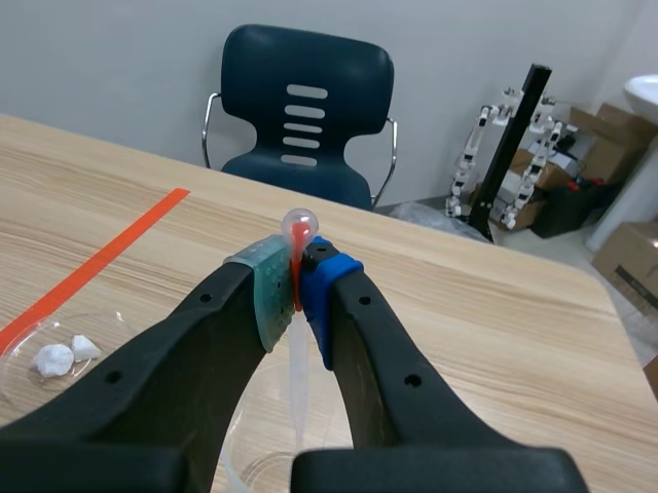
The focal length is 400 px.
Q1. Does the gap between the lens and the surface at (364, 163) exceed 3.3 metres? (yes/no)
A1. no

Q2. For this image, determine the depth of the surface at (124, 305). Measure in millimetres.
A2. approx. 356 millimetres

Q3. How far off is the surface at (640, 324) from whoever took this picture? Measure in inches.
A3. approx. 70 inches

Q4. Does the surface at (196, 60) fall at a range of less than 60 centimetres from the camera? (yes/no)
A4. no

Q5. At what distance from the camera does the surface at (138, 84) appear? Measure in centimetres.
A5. approx. 111 centimetres

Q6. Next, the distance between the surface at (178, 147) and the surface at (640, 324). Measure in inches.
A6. approx. 81 inches

